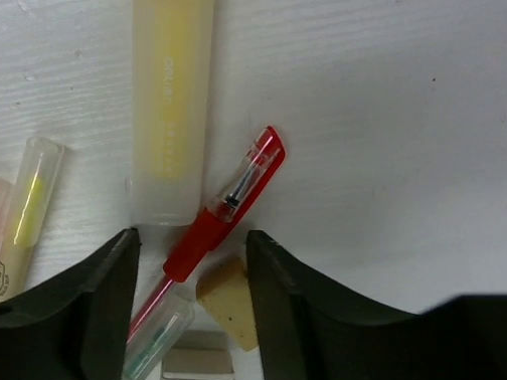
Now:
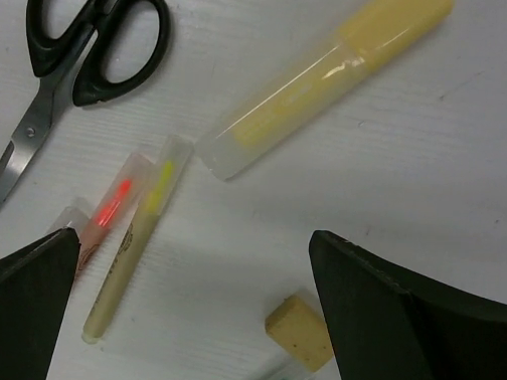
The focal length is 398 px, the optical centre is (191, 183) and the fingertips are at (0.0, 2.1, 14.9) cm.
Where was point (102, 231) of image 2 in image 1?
out of view
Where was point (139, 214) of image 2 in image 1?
[8, 248]
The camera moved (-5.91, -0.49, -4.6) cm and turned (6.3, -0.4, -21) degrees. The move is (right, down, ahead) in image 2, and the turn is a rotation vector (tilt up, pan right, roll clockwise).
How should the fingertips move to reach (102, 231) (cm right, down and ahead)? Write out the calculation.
Match in image 1: out of view, so can't triangulate
Depth ~ 19.3 cm
Right of the camera = (x - centre x) * depth / focal length = (102 - 191) * 19.3 / 398 = -4.3 cm
Down from the camera = (y - centre y) * depth / focal length = (231 - 183) * 19.3 / 398 = 2.3 cm
Offset = (right, down, depth) - fingertips = (-4.3, 2.3, 19.3) - (0.0, 2.1, 14.9) = (-4.3, 0.2, 4.4) cm
Between the fingers? no
